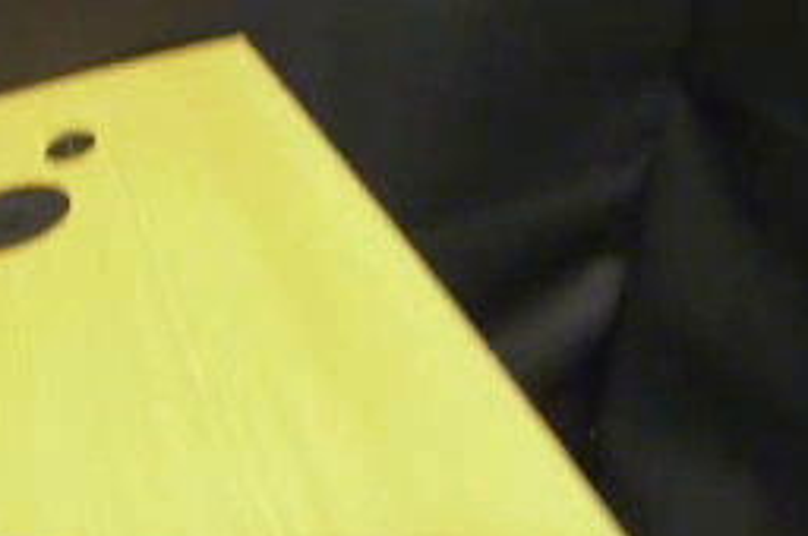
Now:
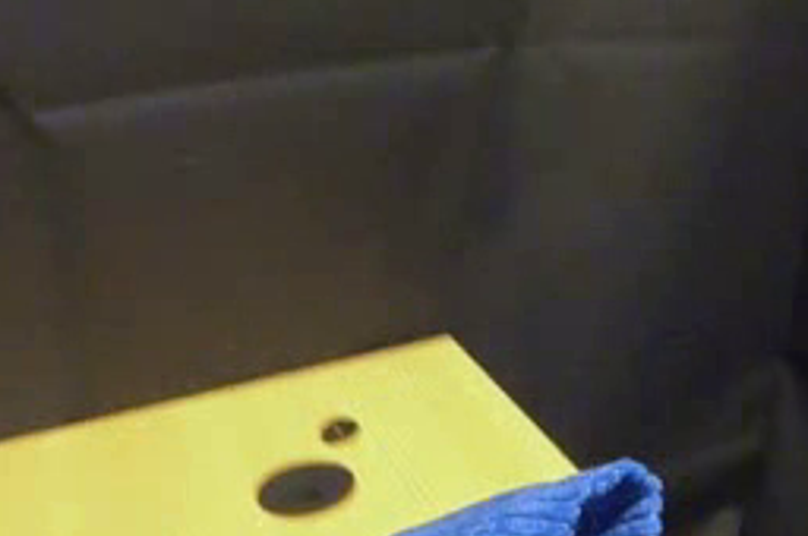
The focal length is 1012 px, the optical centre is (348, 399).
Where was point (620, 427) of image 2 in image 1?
[449, 149]
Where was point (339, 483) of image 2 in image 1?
[49, 210]
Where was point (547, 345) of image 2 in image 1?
[363, 44]
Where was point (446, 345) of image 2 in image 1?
[233, 43]
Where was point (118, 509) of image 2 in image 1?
out of view
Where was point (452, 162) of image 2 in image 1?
out of view
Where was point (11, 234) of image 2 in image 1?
out of view
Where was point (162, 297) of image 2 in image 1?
out of view
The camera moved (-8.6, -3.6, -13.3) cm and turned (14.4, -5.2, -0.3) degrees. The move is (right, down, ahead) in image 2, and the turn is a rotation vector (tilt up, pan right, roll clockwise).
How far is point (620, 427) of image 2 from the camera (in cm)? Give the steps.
Same point in image 1: (449, 149)
Lens distortion: too large to triangulate
Depth: about 81.0 cm
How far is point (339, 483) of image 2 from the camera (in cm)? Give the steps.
Same point in image 1: (49, 210)
Lens distortion: too large to triangulate
Depth: about 58.2 cm
